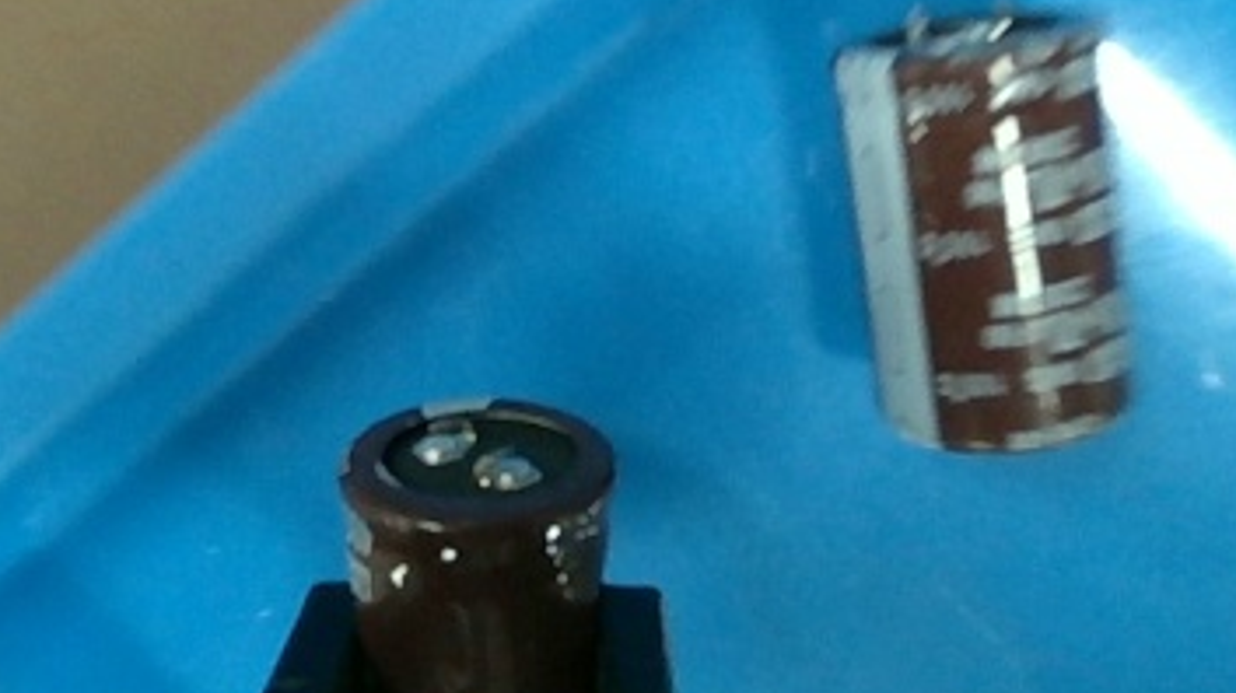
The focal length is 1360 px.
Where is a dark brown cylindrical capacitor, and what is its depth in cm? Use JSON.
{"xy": [971, 117], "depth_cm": 14.2}
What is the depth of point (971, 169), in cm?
14.3
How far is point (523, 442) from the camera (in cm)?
15.9
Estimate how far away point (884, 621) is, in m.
0.188
